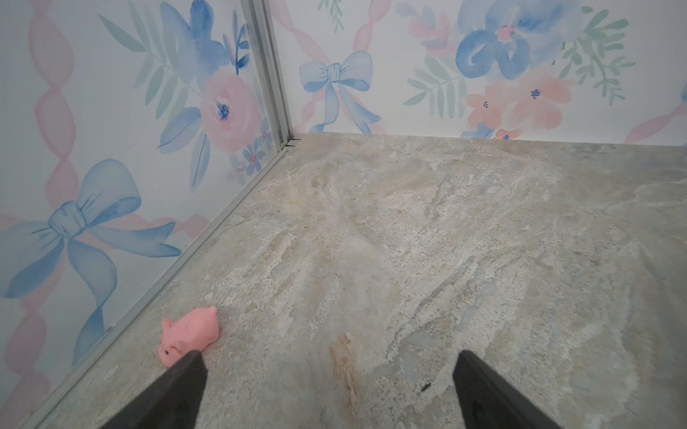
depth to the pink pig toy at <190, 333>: 199 mm
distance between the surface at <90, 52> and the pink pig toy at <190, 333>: 269 mm
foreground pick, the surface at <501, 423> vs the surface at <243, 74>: the surface at <501, 423>
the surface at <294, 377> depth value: 193 mm
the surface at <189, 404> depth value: 82 mm
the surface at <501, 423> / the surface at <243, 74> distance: 525 mm
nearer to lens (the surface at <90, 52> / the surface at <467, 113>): the surface at <90, 52>
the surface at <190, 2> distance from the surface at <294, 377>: 443 mm
